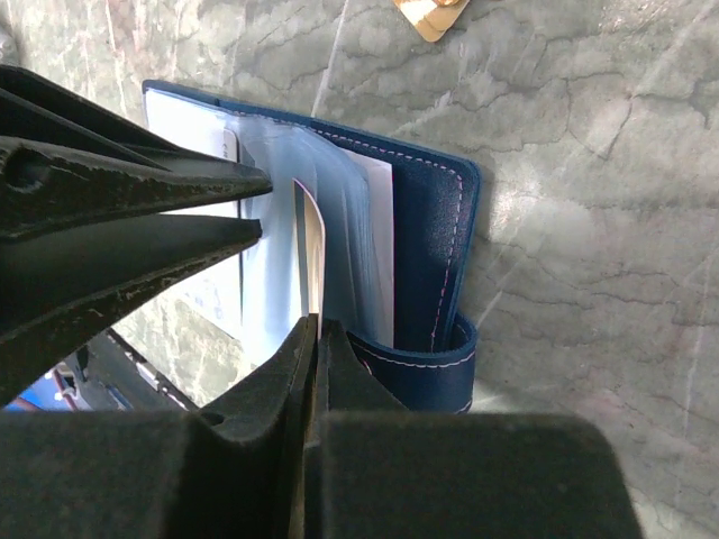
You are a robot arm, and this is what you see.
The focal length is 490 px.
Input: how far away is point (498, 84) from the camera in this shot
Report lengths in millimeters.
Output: 109 millimeters.
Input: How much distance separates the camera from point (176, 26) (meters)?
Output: 0.180 meters.
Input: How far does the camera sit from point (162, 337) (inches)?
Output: 11.5 inches.
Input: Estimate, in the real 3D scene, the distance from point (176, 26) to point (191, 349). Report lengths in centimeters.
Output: 16.5 centimeters.
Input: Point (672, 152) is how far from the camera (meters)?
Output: 0.092 meters.
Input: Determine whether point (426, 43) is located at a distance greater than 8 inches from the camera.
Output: No.
